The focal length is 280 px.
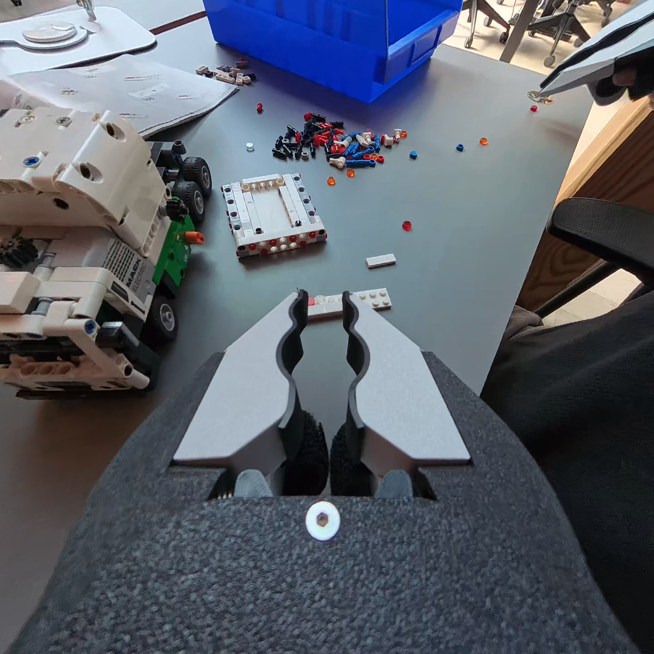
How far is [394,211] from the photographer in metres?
0.260

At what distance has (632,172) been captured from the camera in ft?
1.754

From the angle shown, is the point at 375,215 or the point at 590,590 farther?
the point at 375,215

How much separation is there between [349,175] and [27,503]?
32.8 centimetres

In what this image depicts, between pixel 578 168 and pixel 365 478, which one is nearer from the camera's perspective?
pixel 365 478

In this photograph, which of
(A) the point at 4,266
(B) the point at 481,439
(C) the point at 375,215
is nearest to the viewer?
(B) the point at 481,439

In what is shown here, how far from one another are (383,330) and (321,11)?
392 millimetres

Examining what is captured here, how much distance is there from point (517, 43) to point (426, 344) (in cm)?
297.4

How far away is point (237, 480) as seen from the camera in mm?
62

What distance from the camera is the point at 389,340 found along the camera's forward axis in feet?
0.333

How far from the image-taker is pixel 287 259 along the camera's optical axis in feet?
0.748

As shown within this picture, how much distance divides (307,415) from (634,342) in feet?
0.716

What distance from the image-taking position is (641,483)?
5.23 inches

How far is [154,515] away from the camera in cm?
5.4

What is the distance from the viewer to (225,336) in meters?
0.193

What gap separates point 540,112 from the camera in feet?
1.176

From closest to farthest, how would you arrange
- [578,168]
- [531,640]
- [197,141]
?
[531,640] < [197,141] < [578,168]

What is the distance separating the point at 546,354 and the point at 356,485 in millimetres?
196

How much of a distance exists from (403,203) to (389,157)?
71 mm

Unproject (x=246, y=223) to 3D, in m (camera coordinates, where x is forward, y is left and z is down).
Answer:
(0.234, 0.067, -0.086)

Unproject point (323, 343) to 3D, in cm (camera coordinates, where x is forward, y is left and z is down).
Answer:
(19.4, 0.2, 1.2)

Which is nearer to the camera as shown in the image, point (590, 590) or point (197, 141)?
point (590, 590)

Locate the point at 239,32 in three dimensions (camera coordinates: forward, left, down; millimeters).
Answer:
(373, 116, -392)
